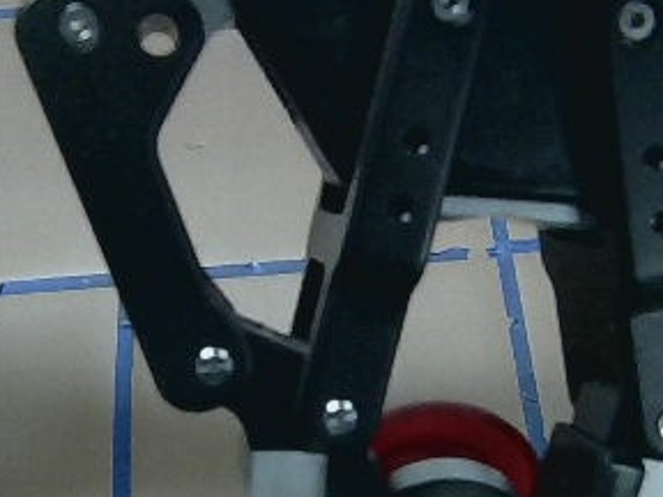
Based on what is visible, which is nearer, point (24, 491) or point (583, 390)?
point (583, 390)

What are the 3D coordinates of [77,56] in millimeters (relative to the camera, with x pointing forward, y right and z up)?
(155, -36, 27)

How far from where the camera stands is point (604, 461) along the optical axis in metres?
0.173

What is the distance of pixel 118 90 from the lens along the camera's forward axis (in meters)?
0.156

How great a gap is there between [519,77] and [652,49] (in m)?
0.019

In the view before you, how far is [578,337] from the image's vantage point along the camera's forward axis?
180mm

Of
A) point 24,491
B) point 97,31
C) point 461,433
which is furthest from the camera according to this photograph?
point 24,491

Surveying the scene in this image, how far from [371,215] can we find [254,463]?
4.5 cm

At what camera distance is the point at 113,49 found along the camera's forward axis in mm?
156

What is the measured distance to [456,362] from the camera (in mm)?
636

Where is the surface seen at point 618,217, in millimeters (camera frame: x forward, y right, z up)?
(165, 43, 5)

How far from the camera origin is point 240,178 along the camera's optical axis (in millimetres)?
718

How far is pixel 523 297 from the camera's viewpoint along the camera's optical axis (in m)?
0.658

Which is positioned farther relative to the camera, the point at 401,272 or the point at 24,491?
the point at 24,491

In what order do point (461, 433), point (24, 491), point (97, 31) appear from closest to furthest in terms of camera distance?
1. point (97, 31)
2. point (461, 433)
3. point (24, 491)

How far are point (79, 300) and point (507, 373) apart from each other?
26.9 cm

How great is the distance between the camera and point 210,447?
612 millimetres

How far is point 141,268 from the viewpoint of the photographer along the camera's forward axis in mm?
160

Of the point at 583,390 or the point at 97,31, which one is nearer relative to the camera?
the point at 97,31

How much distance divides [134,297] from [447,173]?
0.166ft

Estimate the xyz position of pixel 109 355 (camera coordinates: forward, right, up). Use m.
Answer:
(0.649, -0.136, -0.065)

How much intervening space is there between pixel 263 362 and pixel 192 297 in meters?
0.016

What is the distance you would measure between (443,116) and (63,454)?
505 mm
